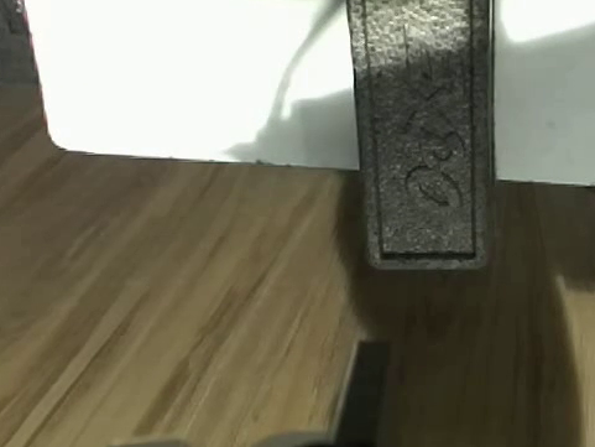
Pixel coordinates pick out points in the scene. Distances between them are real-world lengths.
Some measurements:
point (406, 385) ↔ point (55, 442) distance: 253 mm
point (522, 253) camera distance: 871 mm
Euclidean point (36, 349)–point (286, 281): 216 mm
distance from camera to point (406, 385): 699 mm
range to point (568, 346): 719 mm
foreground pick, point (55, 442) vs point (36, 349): Point (55, 442)
